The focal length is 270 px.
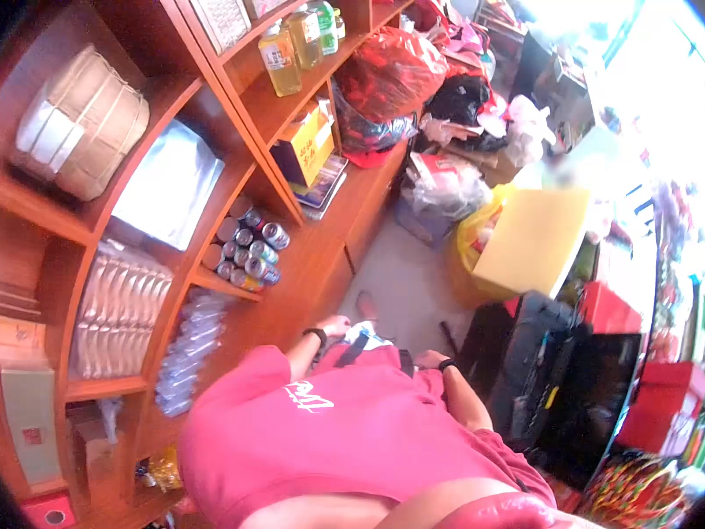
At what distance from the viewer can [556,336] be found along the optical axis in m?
0.646

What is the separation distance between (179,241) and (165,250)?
0.039m

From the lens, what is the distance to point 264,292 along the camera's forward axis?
0.915 m

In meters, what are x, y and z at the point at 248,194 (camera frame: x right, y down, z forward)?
(-0.386, -0.261, 0.931)

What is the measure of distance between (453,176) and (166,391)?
1.495 metres

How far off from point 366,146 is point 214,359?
0.956 m

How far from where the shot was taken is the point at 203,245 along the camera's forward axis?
0.526m

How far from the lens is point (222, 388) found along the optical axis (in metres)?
0.297

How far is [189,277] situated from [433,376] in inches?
24.65

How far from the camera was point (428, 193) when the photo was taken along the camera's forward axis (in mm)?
1160

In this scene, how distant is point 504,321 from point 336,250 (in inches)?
24.03

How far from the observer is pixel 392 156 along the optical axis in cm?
103.0

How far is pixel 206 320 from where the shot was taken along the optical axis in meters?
0.812

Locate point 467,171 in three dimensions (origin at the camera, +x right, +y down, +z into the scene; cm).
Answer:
(58.5, -47.5, 123.9)

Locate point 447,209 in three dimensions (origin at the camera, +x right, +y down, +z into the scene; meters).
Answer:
(0.436, -0.251, 1.169)

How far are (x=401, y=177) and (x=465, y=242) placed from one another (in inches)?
18.60

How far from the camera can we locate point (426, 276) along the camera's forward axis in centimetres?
211.6

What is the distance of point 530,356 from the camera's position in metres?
0.649
